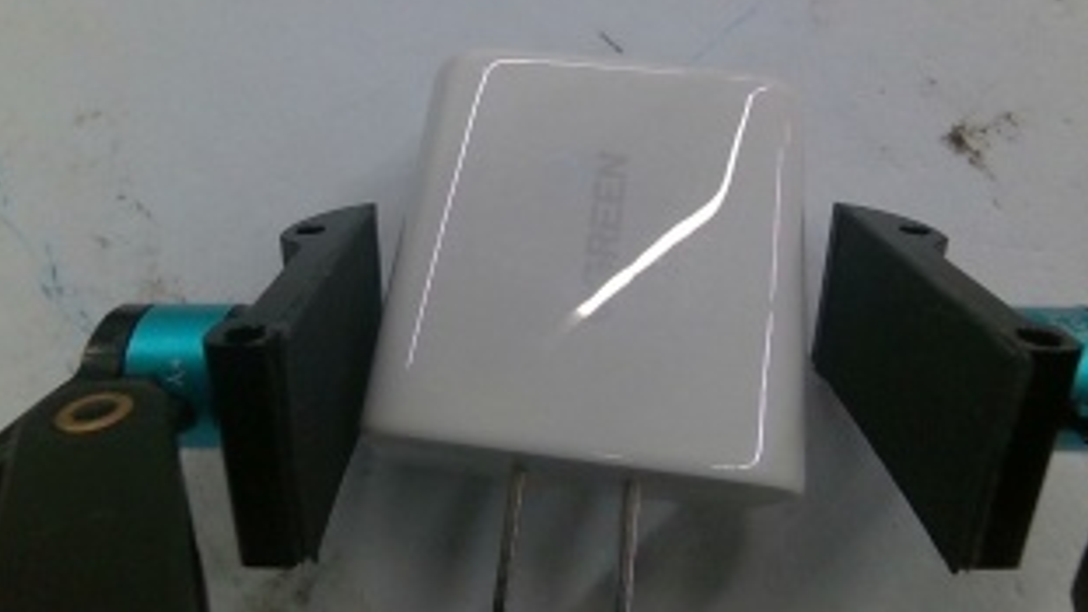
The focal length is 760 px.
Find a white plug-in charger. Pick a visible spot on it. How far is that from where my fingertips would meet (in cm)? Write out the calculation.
Where the fingertips would meet: at (605, 293), depth ≈ 11.2 cm
White plug-in charger: at (589, 354), depth ≈ 7.2 cm
Forward = object depth − fingertip depth = 7.2 − 11.2 = -4.0 cm
Right of the fingertips ≈ -0.5 cm
Down from the fingertips ≈ 0.3 cm
Straight-line distance = √(forward² + right² + down²) = √((-4.0)² + (-0.5)² + 0.3²) = 4.0 cm
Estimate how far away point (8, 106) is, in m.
0.123
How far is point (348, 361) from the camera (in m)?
0.083
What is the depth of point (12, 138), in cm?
12.1
